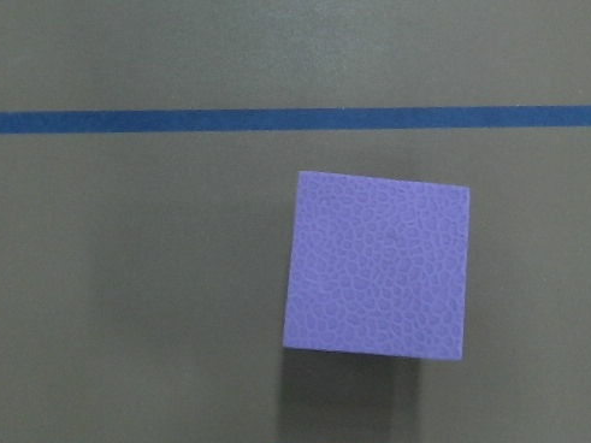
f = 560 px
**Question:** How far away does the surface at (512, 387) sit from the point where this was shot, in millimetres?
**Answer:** Its depth is about 243 millimetres.

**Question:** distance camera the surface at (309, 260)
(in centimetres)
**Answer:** It's roughly 19.0 centimetres from the lens.

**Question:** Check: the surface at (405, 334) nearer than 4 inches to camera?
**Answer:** Nope

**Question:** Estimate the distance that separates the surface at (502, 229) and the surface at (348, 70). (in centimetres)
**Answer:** Estimated: 10.3 centimetres.

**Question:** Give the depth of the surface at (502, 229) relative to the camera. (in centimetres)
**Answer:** The surface at (502, 229) sits about 25.3 centimetres away.

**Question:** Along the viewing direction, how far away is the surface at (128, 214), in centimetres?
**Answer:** The depth is 25.2 centimetres.

